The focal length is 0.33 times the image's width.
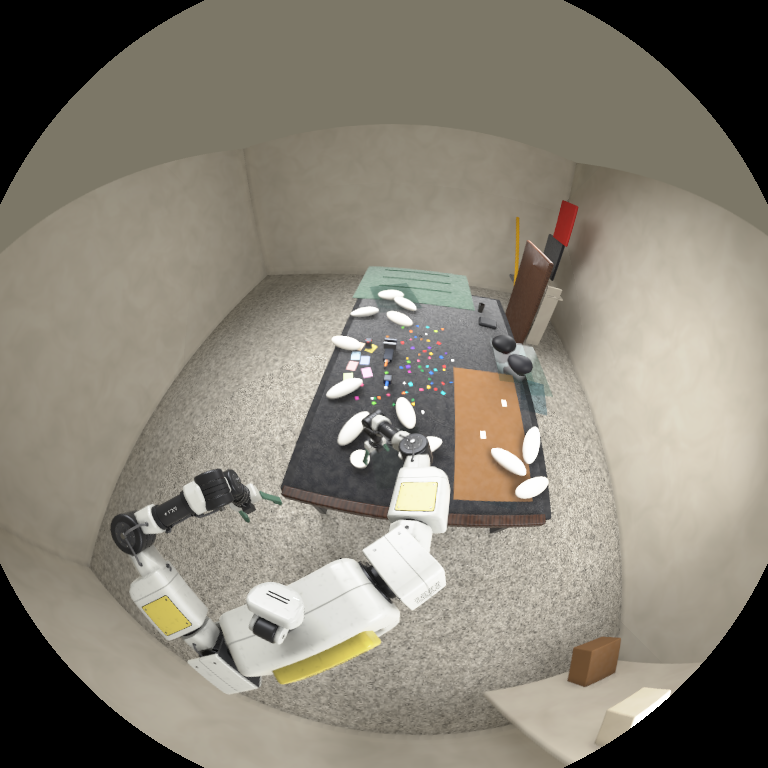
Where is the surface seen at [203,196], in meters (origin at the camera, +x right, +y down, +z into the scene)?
(-2.689, -2.793, 2.387)

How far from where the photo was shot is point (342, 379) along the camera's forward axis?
176.4 cm

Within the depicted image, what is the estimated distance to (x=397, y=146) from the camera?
2.668m

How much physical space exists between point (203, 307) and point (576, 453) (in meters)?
5.333

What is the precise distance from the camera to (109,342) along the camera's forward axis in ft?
5.319

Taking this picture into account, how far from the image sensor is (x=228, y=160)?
8.159ft

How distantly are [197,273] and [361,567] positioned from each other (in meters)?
4.166

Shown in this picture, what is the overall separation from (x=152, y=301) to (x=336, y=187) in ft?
10.734

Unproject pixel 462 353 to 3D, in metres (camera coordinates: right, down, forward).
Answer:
(0.622, -0.242, 1.951)

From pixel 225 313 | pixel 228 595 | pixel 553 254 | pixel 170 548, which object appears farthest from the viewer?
pixel 225 313

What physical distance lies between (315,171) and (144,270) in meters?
3.011

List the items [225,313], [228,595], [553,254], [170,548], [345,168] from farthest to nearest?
[225,313], [345,168], [553,254], [170,548], [228,595]

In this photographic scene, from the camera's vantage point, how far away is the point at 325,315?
11.880 feet

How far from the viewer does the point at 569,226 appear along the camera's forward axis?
85.74 inches

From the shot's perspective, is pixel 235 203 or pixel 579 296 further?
pixel 235 203

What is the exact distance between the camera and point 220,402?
8.368ft

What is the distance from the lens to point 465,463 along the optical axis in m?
1.349

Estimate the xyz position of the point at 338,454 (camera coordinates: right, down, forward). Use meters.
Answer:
(-0.257, 0.398, 1.392)

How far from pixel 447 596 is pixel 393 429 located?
5.037 ft

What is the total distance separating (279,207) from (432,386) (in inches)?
171.23

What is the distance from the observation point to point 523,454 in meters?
1.344

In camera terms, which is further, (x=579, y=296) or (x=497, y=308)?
(x=579, y=296)

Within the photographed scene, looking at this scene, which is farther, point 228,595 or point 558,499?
point 558,499
